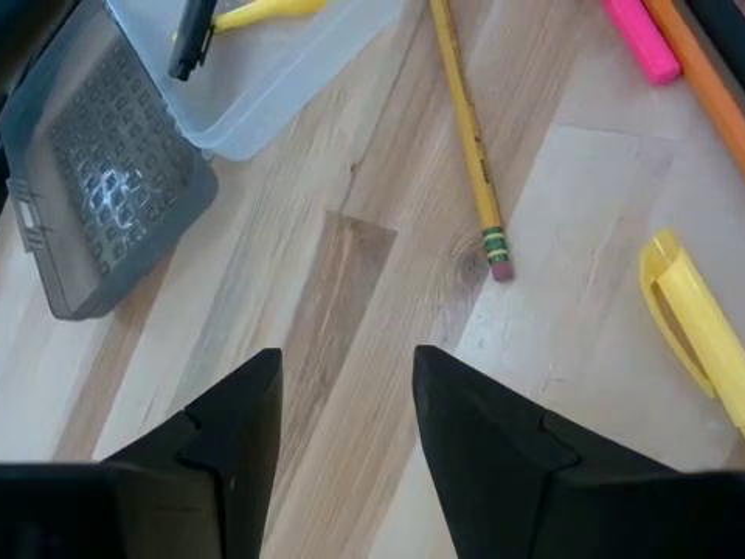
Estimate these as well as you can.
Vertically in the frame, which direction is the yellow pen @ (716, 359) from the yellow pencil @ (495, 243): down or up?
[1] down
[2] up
1
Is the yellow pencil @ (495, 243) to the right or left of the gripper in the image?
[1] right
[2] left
1
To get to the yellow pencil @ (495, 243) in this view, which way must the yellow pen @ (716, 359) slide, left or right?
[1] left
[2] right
1
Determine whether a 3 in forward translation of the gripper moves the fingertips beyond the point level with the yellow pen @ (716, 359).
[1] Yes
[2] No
1
